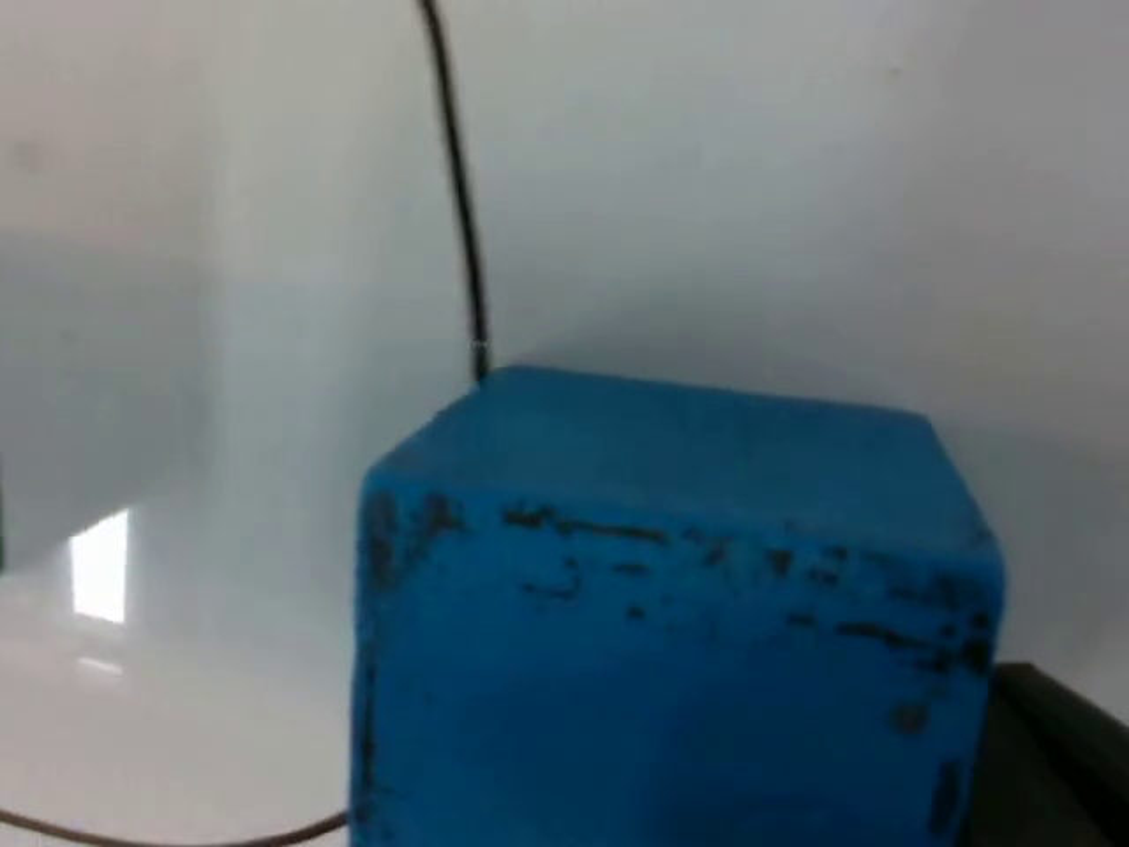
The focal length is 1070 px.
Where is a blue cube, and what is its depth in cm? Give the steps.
Location: (671, 618)
Edges: (355, 603), (998, 624)
Span in pixels = sqrt((998 - 355)^2 + (624 - 603)^2) = 643 px
True span: about 5.2 cm
Distance = focal length * true span / span in pixels = 1070 * 5.2 / 643 = 8.7 cm
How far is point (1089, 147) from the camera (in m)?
0.118
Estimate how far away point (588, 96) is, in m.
0.126
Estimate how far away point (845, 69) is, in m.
0.121
